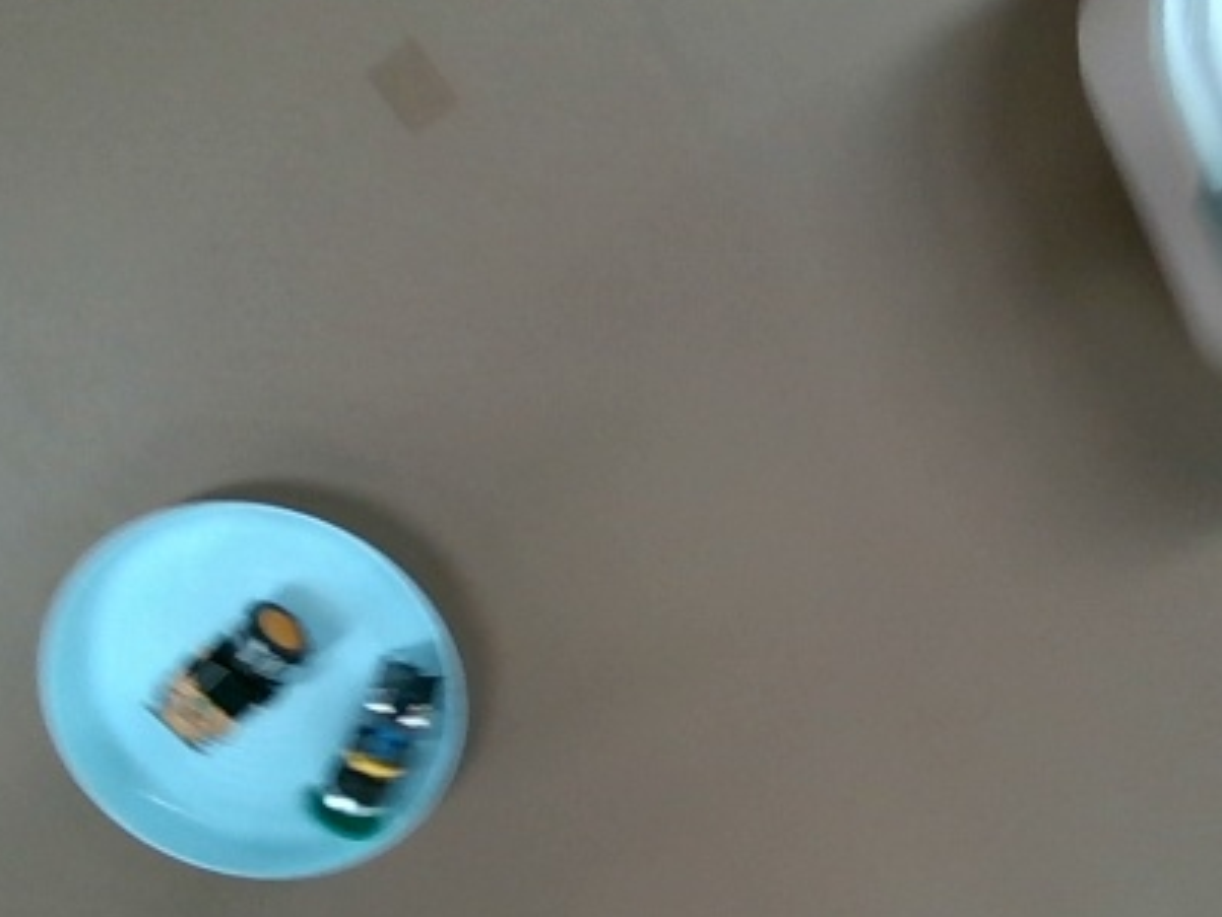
Compared to 5 in, is the blue plate wider? -> Yes
How far is the blue plate from me, looking through this camera? Give it in inches. Number only. -> 20.6
